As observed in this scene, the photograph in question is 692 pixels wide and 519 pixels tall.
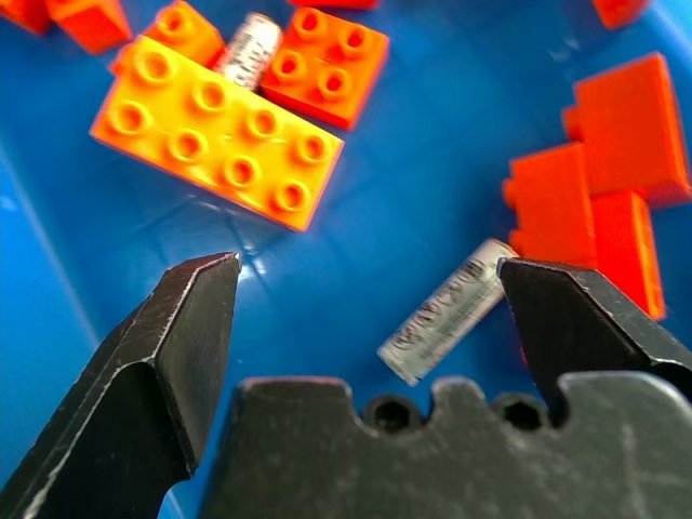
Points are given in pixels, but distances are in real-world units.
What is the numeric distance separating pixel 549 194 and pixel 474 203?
0.023 m

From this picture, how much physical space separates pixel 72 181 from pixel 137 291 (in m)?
0.043

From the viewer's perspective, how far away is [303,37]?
5.13 inches

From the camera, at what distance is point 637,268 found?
10.4 centimetres

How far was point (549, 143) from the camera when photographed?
0.133 meters

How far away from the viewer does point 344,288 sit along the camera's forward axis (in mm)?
129

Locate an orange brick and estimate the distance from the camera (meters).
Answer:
(600,212), 0.108 meters

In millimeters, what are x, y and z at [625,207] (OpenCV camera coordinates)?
(71, -13, 105)

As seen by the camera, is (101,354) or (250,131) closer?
(101,354)

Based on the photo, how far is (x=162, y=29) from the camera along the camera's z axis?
0.122 metres

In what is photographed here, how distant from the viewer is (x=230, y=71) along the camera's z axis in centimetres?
12.9

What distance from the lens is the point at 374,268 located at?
130 millimetres

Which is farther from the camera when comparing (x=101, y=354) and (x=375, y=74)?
(x=375, y=74)

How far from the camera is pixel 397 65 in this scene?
14.0 centimetres

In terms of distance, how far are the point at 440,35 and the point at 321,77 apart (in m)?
0.045

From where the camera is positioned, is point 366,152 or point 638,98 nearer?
point 638,98

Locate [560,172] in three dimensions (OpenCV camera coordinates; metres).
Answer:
(0.059, -0.023, 0.113)

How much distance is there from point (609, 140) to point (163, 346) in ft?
0.375
